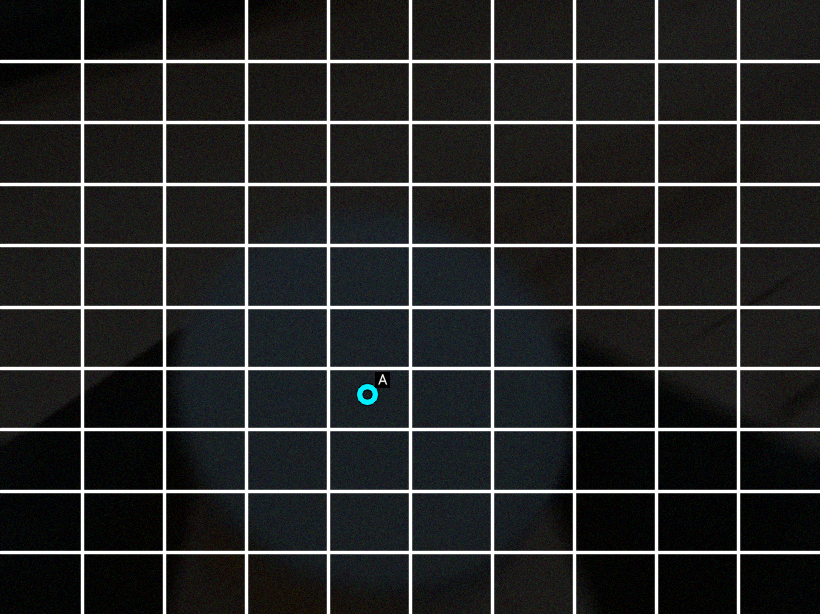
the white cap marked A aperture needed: 0.043 meters
